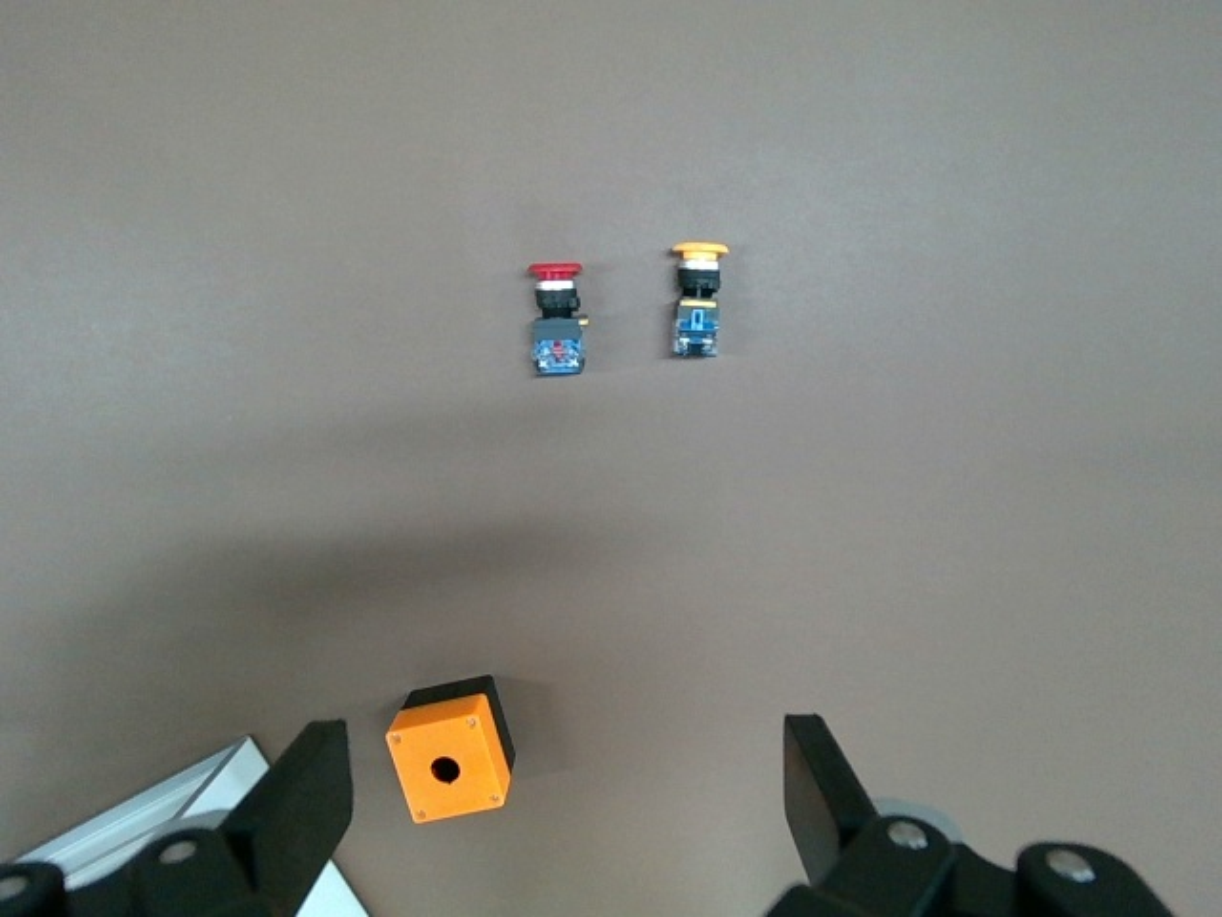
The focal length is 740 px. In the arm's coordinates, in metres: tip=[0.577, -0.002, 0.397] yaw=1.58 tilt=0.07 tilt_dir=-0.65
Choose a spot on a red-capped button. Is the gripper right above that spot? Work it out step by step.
Red-capped button: at (554, 268)
Going straight down, the gripper lands at: (618, 449)
Offset right in the picture ≈ -0.042 m
Offset up in the picture ≈ 0.130 m
Picture right, in the arm's axes = (cos(yaw), sin(yaw)) = (cos(1.58), sin(1.58)) = (-0.009, 1.000)
Picture up, in the arm's axes = (-sin(yaw), cos(yaw)) = (-1.000, -0.009)
Move = offset right × picture right + offset up × picture up = -0.042 × (-0.009, 1.000) + 0.130 × (-1.000, -0.009) = (-0.130, -0.043) m
Goal = tip + move = (0.577, -0.002) + (-0.130, -0.043) = (0.447, -0.045) m
Distance to move = √((-0.130)² + (-0.043)²) = 0.137 m
Lined up (within 0.02 m)? 0.137 ≥ 0.02, so no
